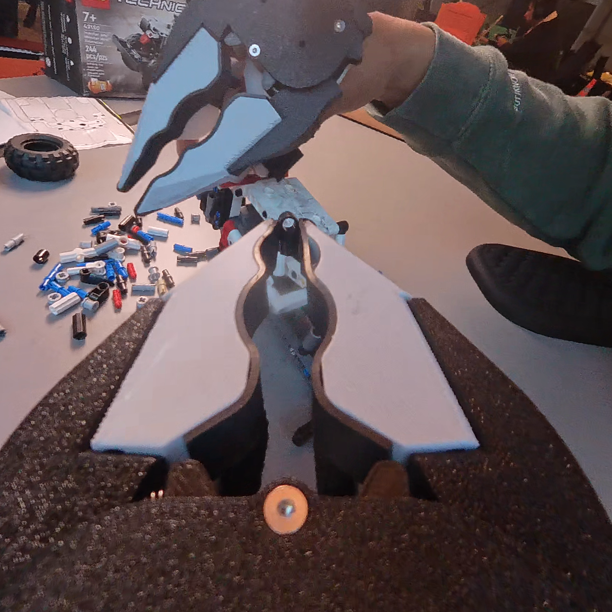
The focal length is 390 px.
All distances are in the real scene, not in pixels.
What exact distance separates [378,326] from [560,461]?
0.130 ft

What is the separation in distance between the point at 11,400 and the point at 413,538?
217mm

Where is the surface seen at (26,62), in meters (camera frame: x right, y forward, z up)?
(-1.264, 1.591, 1.105)

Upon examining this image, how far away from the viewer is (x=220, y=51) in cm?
18.9

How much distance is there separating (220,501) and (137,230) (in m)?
0.296

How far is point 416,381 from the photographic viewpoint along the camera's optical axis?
0.256ft

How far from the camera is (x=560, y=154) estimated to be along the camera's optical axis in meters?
0.269

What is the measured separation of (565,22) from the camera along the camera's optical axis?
4.196m

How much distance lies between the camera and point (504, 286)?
37.0cm

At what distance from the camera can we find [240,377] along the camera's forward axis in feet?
0.254

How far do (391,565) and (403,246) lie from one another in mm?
384

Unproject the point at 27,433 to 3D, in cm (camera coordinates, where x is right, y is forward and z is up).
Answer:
(-4.8, 6.7, -2.1)

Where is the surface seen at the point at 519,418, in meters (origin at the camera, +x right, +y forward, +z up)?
(0.038, 0.072, -0.019)

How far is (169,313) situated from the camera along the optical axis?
0.091m

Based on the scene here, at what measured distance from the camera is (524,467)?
0.065 metres

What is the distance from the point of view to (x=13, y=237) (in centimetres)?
27.0
